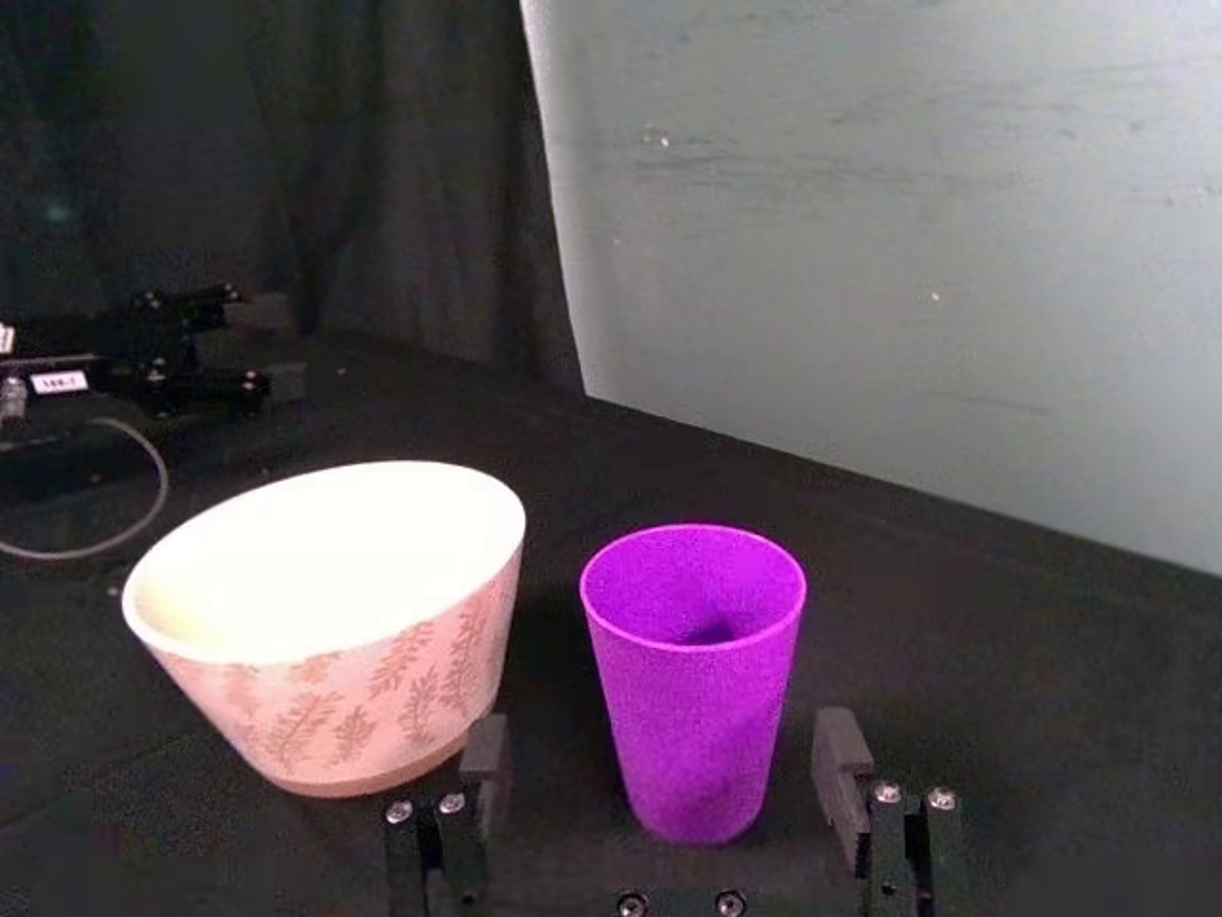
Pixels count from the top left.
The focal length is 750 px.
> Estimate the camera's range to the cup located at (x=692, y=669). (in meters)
The camera is 0.192 meters from the cup located at (x=692, y=669).
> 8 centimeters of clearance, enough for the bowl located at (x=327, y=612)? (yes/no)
No.
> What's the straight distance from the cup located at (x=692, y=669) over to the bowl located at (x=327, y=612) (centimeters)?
Approximately 19.2 centimeters.
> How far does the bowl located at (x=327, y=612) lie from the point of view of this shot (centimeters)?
32.1 centimeters, roughly.
